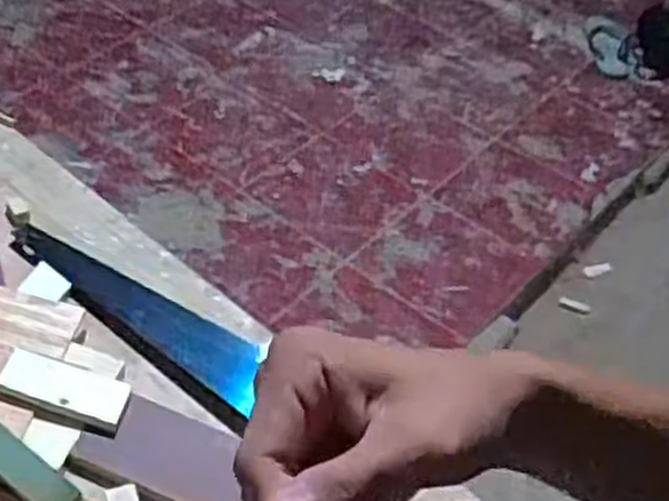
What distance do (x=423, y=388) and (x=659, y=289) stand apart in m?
1.93

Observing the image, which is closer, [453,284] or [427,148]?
[453,284]

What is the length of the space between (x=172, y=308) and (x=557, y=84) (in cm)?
171.2

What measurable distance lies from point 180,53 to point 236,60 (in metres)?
0.15

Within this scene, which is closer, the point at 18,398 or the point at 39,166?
the point at 18,398

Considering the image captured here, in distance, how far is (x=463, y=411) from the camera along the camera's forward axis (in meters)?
0.31

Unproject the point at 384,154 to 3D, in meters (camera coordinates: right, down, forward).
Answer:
(0.112, -0.223, 2.193)

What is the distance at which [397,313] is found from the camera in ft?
6.07

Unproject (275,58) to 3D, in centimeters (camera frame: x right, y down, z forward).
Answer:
(-16.2, -50.8, 243.8)

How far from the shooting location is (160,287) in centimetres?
101.2

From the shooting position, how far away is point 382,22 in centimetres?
262.1

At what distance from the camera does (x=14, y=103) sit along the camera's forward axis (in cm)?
221.0

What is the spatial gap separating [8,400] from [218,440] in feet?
0.68

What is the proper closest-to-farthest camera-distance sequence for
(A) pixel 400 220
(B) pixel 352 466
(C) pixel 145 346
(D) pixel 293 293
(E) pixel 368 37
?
(B) pixel 352 466, (C) pixel 145 346, (D) pixel 293 293, (A) pixel 400 220, (E) pixel 368 37

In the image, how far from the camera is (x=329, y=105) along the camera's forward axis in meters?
2.30

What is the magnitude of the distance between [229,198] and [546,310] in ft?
2.34

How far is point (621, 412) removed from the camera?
37.2 centimetres

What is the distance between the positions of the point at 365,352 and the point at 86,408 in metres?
0.58

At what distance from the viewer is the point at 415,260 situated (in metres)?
1.95

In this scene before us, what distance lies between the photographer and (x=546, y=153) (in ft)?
7.51

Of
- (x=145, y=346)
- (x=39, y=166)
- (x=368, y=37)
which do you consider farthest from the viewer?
(x=368, y=37)

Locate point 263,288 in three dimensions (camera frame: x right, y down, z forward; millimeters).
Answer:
(-144, 77, 1821)

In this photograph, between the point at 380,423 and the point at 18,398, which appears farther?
the point at 18,398
